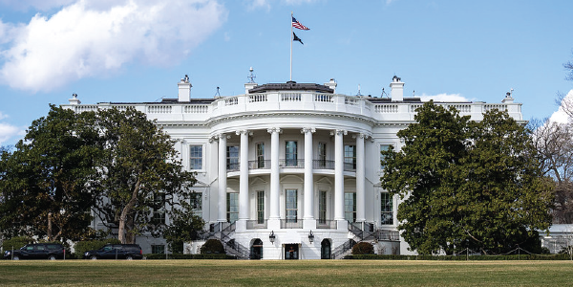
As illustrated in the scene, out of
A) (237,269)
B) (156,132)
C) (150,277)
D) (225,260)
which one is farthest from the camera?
(156,132)

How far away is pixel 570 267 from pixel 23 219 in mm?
32214

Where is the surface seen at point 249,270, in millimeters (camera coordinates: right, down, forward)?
(-1194, 4110, 25797)

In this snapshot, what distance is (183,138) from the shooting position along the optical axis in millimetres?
56000

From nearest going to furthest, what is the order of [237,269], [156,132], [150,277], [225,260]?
[150,277] → [237,269] → [225,260] → [156,132]

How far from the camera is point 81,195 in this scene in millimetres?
48219

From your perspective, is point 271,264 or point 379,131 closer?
point 271,264

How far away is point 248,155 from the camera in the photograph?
54.9 m

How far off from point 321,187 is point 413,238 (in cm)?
1002

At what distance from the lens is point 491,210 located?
43.4 metres

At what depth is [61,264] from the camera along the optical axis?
30.4 m

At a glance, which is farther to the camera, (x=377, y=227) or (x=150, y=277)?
(x=377, y=227)

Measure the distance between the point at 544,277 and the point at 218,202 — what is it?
35704mm

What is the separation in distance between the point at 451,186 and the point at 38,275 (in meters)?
28.5

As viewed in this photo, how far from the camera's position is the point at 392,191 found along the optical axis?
46.5m

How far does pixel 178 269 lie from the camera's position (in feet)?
86.0

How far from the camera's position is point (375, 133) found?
5588cm

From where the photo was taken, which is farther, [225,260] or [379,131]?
[379,131]

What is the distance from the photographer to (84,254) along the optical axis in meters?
43.2

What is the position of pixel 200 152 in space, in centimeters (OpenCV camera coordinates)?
(-611, 64, 5616)

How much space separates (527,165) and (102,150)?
2495cm

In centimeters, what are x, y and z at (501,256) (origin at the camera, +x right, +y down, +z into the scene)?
(1101, 579, 4062)

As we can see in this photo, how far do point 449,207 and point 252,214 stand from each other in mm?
15576
